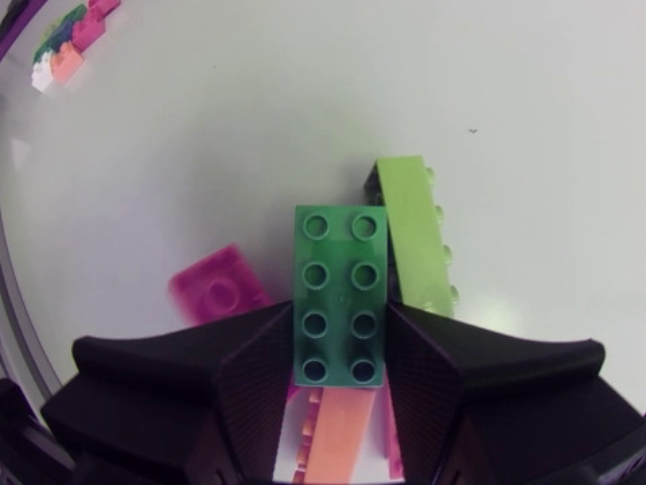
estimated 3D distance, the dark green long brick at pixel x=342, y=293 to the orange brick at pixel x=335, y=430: 55 mm
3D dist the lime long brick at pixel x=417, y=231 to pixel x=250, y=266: 78 mm
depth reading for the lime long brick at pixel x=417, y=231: 105 mm
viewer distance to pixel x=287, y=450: 130 mm
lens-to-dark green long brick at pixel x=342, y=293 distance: 102 mm
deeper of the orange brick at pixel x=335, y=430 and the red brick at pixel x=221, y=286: the red brick
